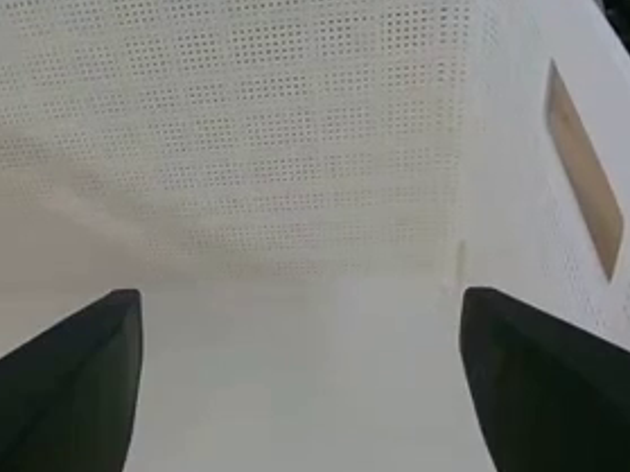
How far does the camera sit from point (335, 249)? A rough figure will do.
16 inches.
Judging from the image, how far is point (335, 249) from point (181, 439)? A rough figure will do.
5 inches.
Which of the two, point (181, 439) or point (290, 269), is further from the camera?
Point (290, 269).
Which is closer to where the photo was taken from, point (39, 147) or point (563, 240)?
Point (563, 240).
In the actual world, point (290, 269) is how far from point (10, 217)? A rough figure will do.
6 inches.
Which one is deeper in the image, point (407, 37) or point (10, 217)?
Point (10, 217).
